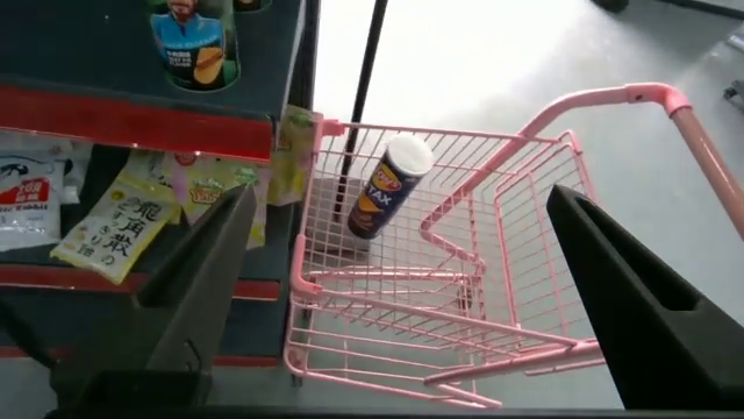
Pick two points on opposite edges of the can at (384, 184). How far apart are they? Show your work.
True span ≈ 5.9 cm
Endpoints: (371, 176), (405, 198)
Span in the image = √((405 - 371)² + (198 - 176)²) = 40 px
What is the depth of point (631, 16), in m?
2.787
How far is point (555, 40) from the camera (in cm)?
242.3
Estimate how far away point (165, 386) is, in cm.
6.2
